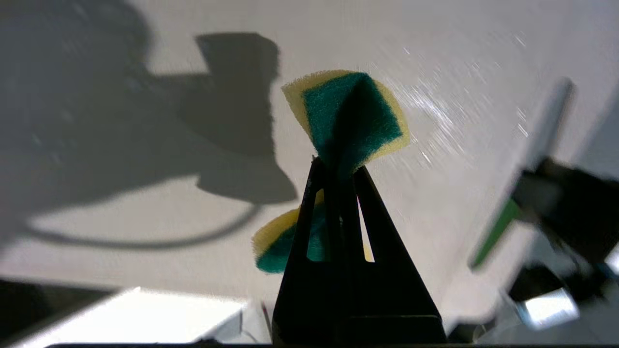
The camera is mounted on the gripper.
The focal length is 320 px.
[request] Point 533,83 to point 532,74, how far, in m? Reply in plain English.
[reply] Looks like 0.007m.
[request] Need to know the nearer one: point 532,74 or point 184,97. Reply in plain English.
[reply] Should be point 184,97.
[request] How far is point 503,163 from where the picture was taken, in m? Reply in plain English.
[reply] Close to 0.235m.
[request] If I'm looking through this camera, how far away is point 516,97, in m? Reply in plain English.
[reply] That's 0.219m.
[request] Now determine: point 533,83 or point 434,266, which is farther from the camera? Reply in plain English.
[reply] Point 434,266 is more distant.
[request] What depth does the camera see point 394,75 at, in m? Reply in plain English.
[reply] Maybe 0.195m.
